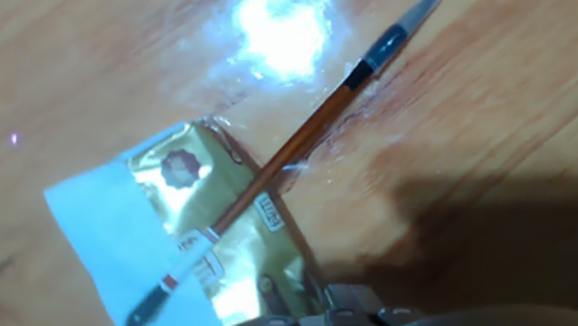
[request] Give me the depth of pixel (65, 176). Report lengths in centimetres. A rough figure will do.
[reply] 37 cm.
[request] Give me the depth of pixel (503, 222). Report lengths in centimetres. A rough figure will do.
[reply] 35 cm.
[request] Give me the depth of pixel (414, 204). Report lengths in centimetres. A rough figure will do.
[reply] 36 cm.
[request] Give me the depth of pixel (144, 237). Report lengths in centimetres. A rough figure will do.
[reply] 31 cm.
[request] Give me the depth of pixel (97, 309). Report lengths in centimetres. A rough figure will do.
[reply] 37 cm.
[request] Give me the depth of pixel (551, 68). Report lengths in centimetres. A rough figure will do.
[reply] 35 cm.
